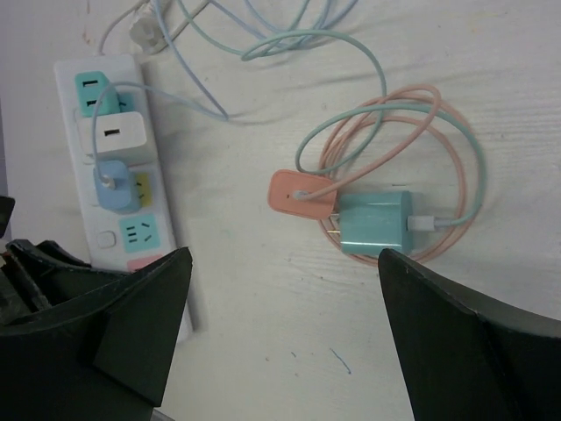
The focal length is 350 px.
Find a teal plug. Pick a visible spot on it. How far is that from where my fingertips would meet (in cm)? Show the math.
Where the fingertips would meet: at (284, 257), depth ≈ 14.9 cm
Teal plug: at (372, 218), depth ≈ 22.5 cm
Ahead = object depth - fingertip depth = 22.5 - 14.9 = 7.6 cm
Right of the fingertips ≈ 5.7 cm
Down from the fingertips ≈ -1.6 cm
Total distance = √(ahead² + right² + down²) = √(7.6² + 5.7² + (-1.6)²) = 9.6 cm
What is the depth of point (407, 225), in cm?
22.2
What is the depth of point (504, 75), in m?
0.199
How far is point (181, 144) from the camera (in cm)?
35.4
